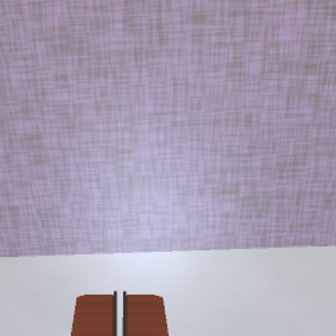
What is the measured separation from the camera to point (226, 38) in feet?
0.942

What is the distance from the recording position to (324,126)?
12.48 inches

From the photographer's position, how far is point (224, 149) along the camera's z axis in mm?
322

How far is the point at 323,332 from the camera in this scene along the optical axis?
40.4 centimetres

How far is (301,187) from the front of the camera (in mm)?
338
